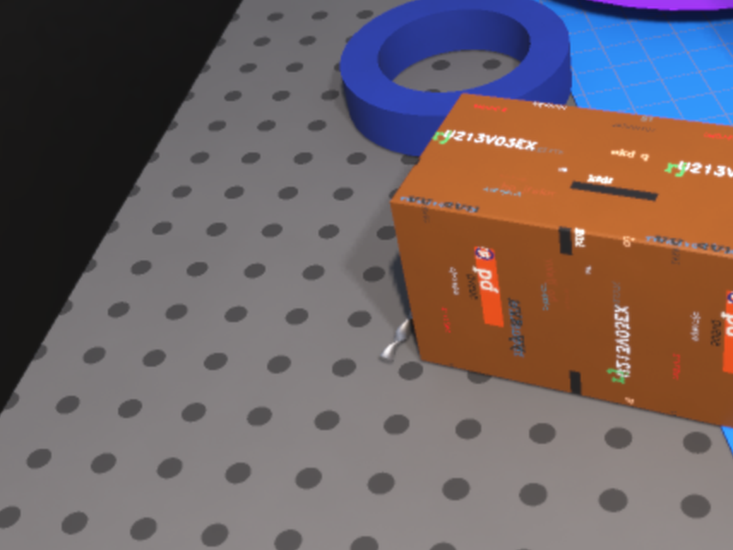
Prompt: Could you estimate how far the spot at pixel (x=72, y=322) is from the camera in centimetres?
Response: 50.4 centimeters

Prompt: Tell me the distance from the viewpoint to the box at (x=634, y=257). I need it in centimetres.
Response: 36.5 centimeters

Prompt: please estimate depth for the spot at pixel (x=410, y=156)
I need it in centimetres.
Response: 55.3 centimeters

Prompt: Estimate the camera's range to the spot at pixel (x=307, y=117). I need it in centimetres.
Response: 59.3 centimeters

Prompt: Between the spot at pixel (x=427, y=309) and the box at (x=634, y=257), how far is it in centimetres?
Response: 9.0 centimeters

